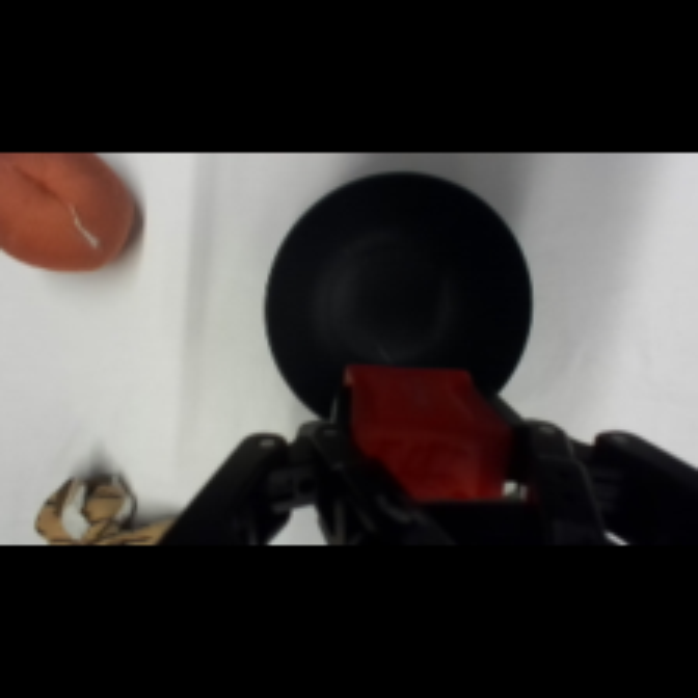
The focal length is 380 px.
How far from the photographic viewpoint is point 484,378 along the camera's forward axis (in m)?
0.27

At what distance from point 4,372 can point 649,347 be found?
1.820 feet

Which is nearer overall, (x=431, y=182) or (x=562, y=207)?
(x=431, y=182)

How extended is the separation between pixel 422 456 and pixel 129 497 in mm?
327

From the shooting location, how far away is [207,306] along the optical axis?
31.8 cm

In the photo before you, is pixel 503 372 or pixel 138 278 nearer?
pixel 503 372

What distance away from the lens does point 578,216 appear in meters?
0.30

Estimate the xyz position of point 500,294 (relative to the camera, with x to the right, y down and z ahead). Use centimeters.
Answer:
(10.8, -4.3, 27.1)

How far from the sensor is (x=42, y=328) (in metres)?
0.32

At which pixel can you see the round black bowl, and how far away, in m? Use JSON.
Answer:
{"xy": [397, 282], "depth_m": 0.308}

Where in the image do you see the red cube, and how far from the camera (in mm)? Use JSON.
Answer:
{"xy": [425, 434], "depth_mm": 120}

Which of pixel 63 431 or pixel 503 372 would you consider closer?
pixel 503 372

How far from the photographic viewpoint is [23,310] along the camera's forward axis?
1.056 ft

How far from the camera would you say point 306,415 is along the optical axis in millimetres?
331

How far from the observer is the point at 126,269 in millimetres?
314

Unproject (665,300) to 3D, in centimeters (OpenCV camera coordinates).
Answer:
(25.8, -4.4, 30.8)

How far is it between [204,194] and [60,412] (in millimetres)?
233

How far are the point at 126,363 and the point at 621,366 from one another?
1.390 feet

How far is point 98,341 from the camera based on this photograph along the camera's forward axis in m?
0.33

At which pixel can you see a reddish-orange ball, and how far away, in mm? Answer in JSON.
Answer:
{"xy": [66, 213], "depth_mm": 254}
